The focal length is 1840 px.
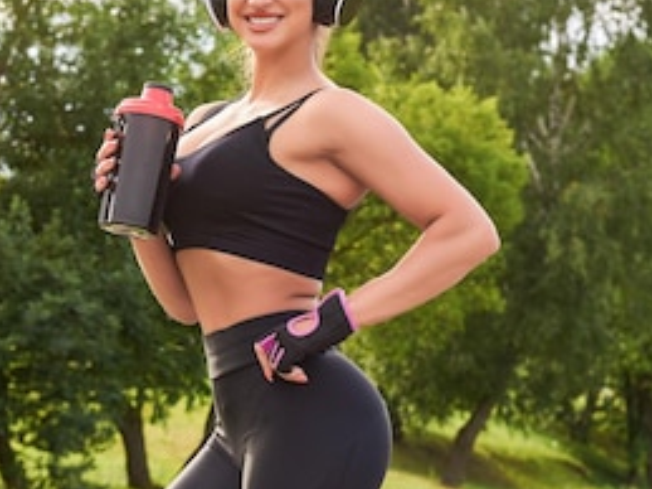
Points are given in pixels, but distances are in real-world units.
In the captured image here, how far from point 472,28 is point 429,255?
34898 mm

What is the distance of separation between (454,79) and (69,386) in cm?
1615

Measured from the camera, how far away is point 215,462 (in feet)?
11.6

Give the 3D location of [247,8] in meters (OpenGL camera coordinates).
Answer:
(-0.15, 0.45, -3.52)

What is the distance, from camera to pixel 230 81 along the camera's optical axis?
29027mm

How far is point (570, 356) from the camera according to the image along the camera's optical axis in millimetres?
37932

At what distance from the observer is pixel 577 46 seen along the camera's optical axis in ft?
130

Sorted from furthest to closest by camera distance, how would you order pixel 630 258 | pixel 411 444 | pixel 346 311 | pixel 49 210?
pixel 411 444
pixel 630 258
pixel 49 210
pixel 346 311

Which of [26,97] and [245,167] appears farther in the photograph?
[26,97]

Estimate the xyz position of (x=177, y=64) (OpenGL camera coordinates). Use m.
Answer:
(-2.16, 2.62, -26.87)

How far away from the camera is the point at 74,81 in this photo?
83.4 ft

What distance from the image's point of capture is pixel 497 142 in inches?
1368

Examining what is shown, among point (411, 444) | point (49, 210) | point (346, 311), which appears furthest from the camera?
point (411, 444)

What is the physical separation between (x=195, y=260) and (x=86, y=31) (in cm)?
2238

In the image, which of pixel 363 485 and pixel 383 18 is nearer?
pixel 363 485

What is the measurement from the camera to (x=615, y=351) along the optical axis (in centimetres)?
4062

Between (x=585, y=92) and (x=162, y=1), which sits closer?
(x=162, y=1)

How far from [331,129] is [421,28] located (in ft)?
124

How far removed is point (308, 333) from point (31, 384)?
71.3 ft

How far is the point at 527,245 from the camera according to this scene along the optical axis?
38172 millimetres

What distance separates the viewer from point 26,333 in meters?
23.7

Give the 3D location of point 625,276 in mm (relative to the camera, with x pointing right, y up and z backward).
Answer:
(6195, -660, -38384)

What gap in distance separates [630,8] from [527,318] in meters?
7.10
